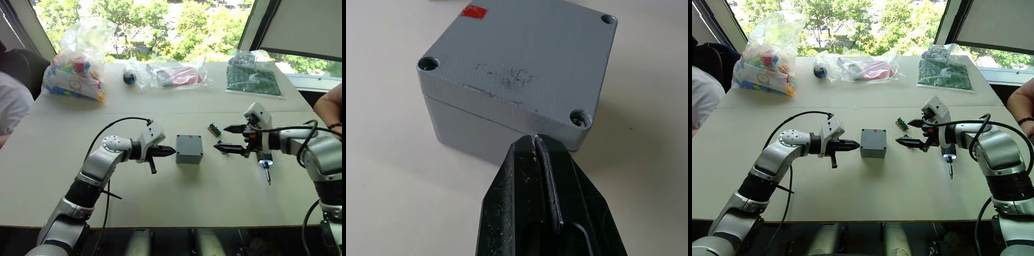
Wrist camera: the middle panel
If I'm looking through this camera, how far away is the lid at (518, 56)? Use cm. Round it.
Around 11 centimeters.
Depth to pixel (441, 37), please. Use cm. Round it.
11 centimeters, roughly.
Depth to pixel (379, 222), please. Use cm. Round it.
I'd say 12 centimeters.
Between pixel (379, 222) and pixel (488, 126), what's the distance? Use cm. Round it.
Roughly 7 centimeters in a straight line.
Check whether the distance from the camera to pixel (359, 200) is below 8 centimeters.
No.
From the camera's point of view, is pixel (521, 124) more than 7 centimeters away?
Yes.
